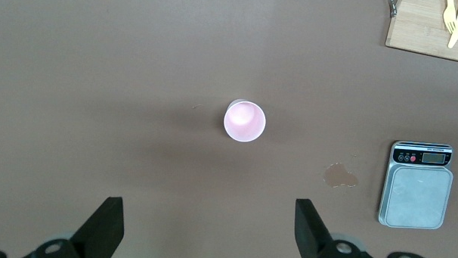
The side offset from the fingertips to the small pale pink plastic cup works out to 42 millimetres right.
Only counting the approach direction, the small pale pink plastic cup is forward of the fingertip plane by 446 millimetres.
